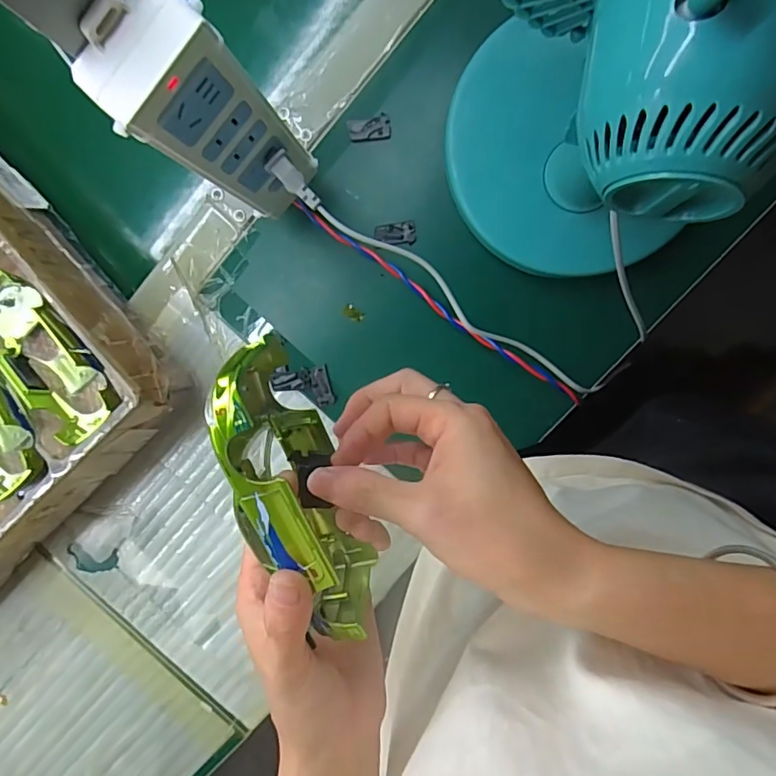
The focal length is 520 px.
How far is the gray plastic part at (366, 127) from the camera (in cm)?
41.9
